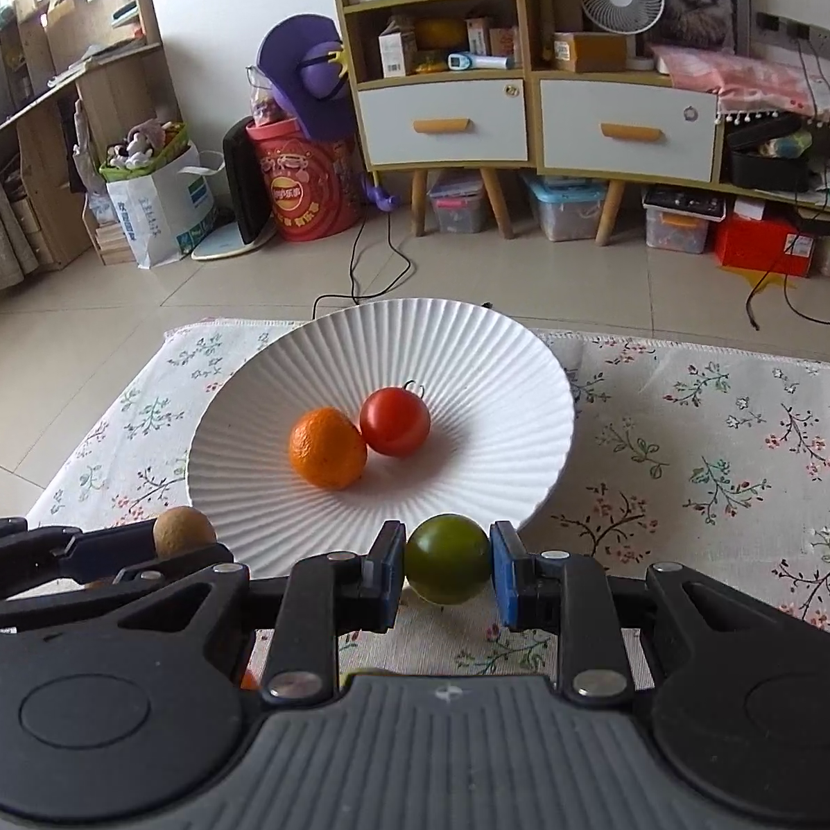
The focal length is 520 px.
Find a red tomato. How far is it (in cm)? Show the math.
Pixel: (394, 422)
Edge pixels: (359, 422), (430, 422)
Size in pixels = 430 - 359 = 71 px
Real size ~ 3.7 cm
Distance = focal length * real size / size in pixels = 520 * 3.7 / 71 = 27.1 cm
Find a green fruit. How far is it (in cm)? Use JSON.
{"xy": [448, 566], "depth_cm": 12.7}
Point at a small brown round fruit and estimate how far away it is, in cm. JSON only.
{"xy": [182, 529], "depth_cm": 17.0}
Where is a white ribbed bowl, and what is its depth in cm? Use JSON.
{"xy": [491, 460], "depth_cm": 25.6}
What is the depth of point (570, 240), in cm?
112.1
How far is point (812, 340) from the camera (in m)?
0.802
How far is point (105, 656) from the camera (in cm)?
5.3
